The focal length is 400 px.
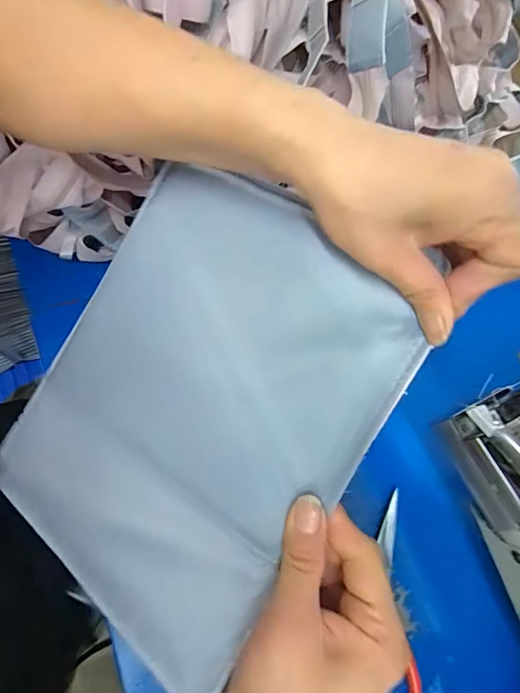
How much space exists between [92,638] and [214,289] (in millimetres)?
415

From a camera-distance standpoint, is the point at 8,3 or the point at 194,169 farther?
the point at 194,169

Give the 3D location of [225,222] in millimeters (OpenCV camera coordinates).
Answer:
(-24, -88, 276)

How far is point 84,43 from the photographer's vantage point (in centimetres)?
20.2

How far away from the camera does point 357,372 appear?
0.789 ft

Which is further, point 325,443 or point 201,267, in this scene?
point 201,267

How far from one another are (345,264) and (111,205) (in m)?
0.285

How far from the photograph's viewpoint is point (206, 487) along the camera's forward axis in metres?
0.252

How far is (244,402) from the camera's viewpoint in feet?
0.855

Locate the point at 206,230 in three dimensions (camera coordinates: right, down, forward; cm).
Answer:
(-3.8, -8.4, 28.0)

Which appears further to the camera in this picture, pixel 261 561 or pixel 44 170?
pixel 44 170

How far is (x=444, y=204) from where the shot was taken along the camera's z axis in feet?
0.586

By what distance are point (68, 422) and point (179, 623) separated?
157 millimetres

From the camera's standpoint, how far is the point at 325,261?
9.89 inches

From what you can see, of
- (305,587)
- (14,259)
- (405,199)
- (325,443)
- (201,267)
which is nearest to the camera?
(405,199)

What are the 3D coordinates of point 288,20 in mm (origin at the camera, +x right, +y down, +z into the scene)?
(24, -274, 323)

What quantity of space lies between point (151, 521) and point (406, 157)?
0.829ft

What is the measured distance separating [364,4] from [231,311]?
27.4cm

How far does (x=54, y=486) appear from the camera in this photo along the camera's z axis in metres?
0.291

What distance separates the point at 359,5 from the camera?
31.5 cm

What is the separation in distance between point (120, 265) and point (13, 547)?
0.259 meters

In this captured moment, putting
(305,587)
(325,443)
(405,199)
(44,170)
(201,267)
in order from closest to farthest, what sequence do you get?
(405,199) → (305,587) → (325,443) → (201,267) → (44,170)

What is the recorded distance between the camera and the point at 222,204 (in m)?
0.277
